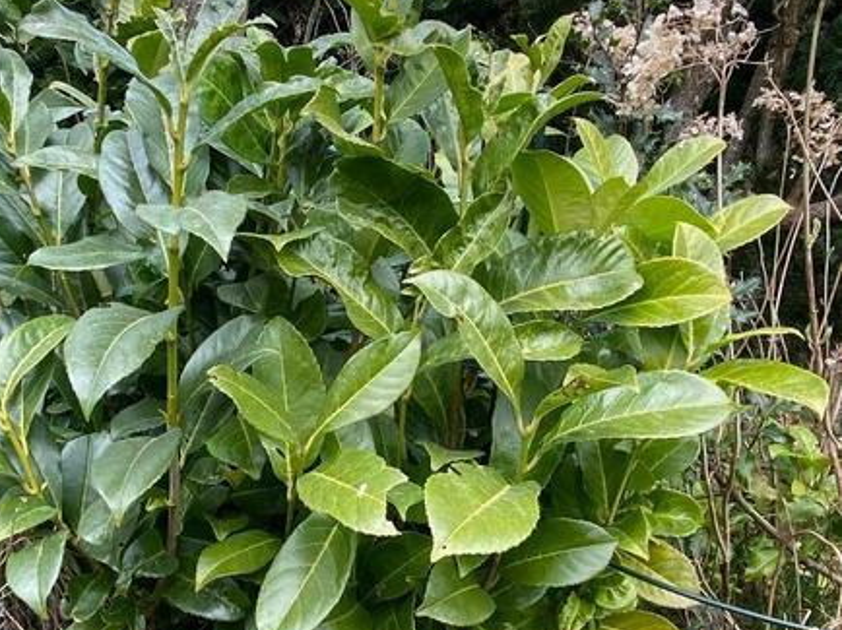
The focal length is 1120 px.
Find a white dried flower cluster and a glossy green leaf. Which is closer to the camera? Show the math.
White dried flower cluster: pixel (674, 47), depth ≈ 117.8 cm
Glossy green leaf: pixel (645, 409), depth ≈ 85.8 cm
Compare the depths: 85.8 < 117.8
Answer: glossy green leaf
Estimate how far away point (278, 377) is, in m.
0.882
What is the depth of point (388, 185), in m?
0.918
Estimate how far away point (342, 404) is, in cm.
85.5
